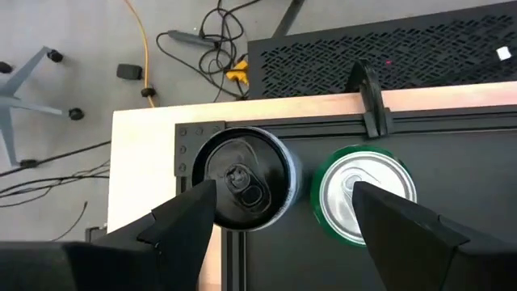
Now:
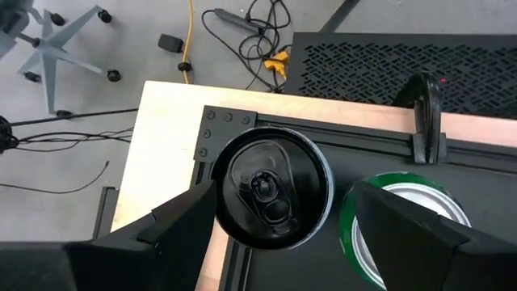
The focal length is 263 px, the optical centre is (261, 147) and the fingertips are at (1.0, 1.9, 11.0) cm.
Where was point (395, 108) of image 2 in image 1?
[345, 94]
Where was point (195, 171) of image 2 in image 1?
[178, 187]
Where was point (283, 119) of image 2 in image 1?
[250, 122]
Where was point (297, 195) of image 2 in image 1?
[266, 179]
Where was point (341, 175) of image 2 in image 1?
[307, 161]
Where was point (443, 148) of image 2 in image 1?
[389, 120]
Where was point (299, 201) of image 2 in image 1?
[268, 184]
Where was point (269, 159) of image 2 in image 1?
[238, 155]
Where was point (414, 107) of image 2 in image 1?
[359, 91]
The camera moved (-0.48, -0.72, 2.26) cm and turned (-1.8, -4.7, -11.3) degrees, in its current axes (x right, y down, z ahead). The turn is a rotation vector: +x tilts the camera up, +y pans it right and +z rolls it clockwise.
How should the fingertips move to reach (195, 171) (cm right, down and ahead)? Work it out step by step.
Same point in image 1: (178, 187)
Lens distortion: small
With the camera's turn undone = (178, 187) rotated by (1.8, 4.7, 11.3) degrees = (196, 163)
Parallax in y = 163 − 171 = -8 px, too small to triangulate
Depth by eye ≈ 27.6 cm
Right of the camera = (x − centre x) × depth / focal length = (195 − 261) × 27.6 / 263 = -6.9 cm
Down from the camera = (y − centre y) × depth / focal length = (171 − 147) × 27.6 / 263 = 2.5 cm
Offset = (right, down, depth) − fingertips = (-6.9, 2.5, 27.6) − (1.0, 1.9, 11.0) = (-7.9, 0.6, 16.6) cm
Between the fingers? no
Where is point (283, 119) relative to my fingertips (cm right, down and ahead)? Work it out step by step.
Same point in image 1: (250, 122)
Lens distortion: small
With the camera's turn undone = (250, 122) rotated by (1.8, 4.7, 11.3) degrees = (277, 114)
Parallax in x = 277 − 283 = -6 px, too small to triangulate
Depth by eye ≈ 26.2 cm
Right of the camera ≈ 2.3 cm
Down from the camera ≈ -2.9 cm
Offset = (right, down, depth) − fingertips = (2.3, -2.9, 26.2) − (1.0, 1.9, 11.0) = (1.3, -4.8, 15.2) cm
Between the fingers? no
